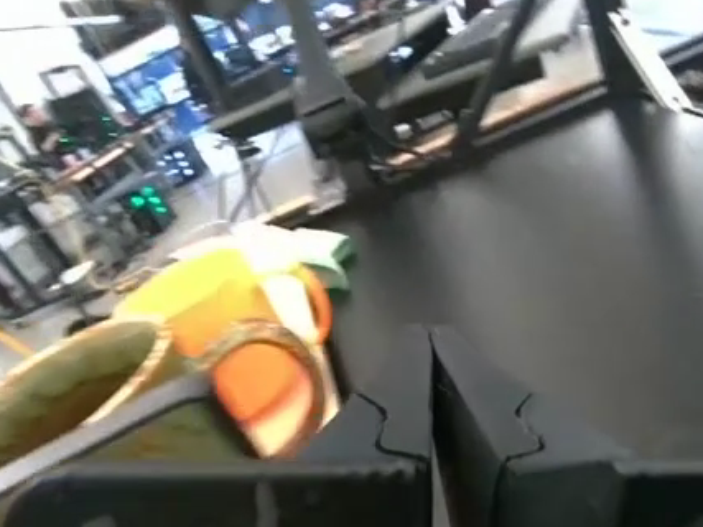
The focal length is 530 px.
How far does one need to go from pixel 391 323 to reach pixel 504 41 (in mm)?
436

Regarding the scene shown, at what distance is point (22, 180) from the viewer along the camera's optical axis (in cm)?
401.7

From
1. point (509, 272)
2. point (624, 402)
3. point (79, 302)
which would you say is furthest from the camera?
point (79, 302)

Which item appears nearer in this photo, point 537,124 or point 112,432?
point 112,432

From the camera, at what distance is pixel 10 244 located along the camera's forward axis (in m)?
4.016

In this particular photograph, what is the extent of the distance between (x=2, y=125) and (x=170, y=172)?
4.039ft

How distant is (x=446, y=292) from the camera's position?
1.472 feet

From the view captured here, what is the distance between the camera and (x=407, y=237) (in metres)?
0.570

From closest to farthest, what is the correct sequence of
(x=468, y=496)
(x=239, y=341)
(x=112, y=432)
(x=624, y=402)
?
(x=468, y=496), (x=112, y=432), (x=239, y=341), (x=624, y=402)

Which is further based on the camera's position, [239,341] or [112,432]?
[239,341]

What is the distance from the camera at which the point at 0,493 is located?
12.1 cm

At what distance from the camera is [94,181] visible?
13.903 ft

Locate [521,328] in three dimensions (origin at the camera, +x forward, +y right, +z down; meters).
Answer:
(0.370, 0.120, 0.046)

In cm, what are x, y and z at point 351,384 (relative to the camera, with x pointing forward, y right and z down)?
(39.8, 0.1, 9.0)

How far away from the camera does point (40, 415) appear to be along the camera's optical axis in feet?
0.801

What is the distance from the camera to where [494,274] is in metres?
0.440

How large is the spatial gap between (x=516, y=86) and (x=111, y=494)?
0.918 meters

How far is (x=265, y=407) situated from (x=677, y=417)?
0.232m

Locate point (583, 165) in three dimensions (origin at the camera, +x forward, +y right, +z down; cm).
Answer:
(54.0, 24.2, -10.2)

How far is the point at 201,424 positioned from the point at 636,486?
195 mm

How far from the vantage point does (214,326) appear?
0.996 feet

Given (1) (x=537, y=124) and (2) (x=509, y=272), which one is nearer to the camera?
(2) (x=509, y=272)

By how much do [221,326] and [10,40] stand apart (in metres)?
5.088
